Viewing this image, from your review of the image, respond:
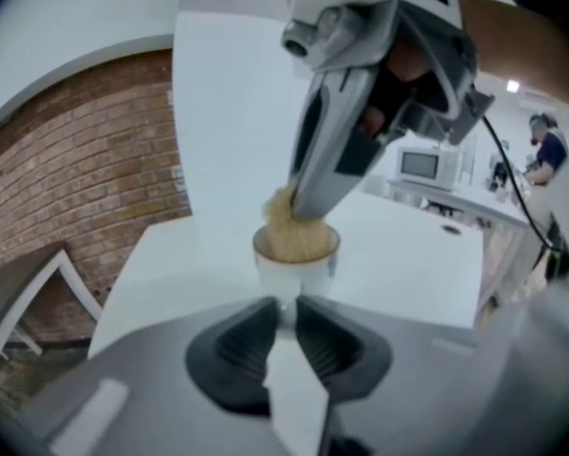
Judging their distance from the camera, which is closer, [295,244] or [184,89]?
[295,244]

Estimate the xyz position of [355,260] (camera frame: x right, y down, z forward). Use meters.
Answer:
(0.121, 0.056, 0.251)

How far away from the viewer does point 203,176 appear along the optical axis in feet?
1.422

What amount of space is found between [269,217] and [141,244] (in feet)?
1.257

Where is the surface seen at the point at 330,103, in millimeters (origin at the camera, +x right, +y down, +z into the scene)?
(24, -62, 64)

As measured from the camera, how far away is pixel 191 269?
0.774 feet

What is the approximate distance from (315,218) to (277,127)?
0.498 meters

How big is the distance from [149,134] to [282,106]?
1.691 ft

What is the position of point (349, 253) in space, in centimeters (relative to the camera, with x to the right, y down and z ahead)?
(11.7, 4.6, 26.9)

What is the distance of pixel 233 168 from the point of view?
0.467 metres

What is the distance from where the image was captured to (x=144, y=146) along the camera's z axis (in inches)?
16.93

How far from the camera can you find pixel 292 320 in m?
0.103

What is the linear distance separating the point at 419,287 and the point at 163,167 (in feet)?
2.667

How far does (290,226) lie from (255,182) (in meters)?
0.445

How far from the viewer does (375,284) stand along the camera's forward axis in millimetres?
201

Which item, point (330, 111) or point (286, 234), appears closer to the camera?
point (330, 111)

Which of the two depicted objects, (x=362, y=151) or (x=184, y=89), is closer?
(x=362, y=151)

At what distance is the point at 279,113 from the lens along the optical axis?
46.0 centimetres

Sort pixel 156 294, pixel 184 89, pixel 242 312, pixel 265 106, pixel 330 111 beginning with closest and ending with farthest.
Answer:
pixel 330 111 → pixel 242 312 → pixel 156 294 → pixel 184 89 → pixel 265 106

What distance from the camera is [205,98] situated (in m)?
0.343

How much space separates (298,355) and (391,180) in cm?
124.6

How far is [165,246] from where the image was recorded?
297 mm

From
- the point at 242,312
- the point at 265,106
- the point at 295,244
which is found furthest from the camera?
the point at 265,106
